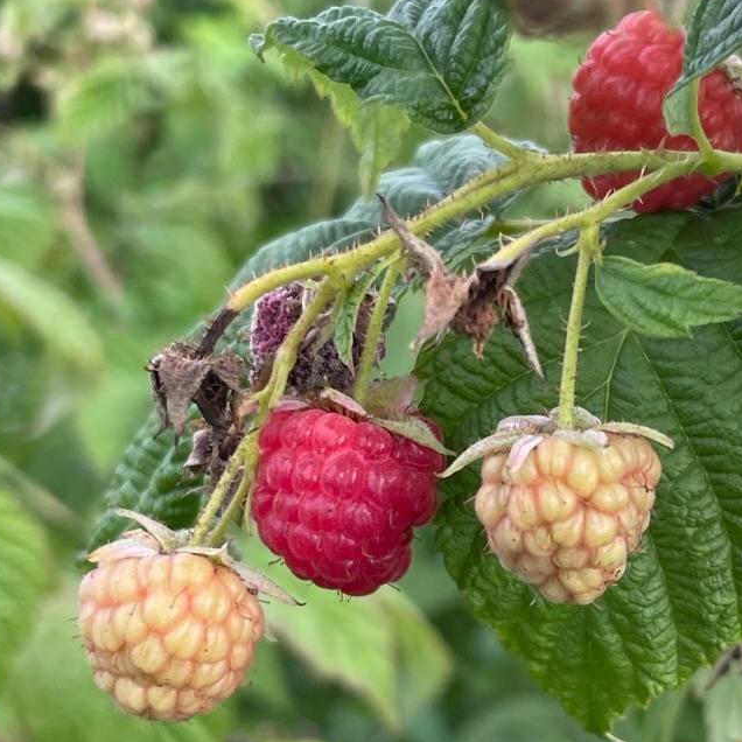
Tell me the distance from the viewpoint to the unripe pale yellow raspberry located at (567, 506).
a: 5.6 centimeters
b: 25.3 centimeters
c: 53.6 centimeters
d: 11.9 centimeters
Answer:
b
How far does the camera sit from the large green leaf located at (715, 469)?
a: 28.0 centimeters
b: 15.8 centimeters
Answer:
a
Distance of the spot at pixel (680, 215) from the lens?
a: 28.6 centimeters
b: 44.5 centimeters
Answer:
a
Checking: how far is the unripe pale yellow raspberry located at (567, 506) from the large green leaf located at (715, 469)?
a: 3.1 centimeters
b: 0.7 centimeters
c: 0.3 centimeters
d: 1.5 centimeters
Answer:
a
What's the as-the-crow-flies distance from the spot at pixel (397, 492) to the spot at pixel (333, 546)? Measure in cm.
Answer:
0.8 centimeters
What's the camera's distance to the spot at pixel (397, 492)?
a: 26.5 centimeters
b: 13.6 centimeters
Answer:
a
